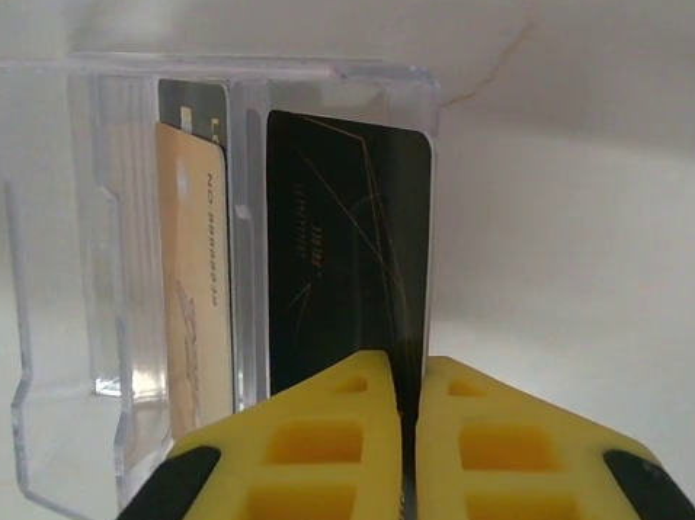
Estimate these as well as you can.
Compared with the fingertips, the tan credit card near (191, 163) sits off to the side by 5 centimeters to the left.
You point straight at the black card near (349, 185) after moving 1 centimeter to the left and 3 centimeters up.
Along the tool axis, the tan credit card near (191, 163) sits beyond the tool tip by 4 centimeters.
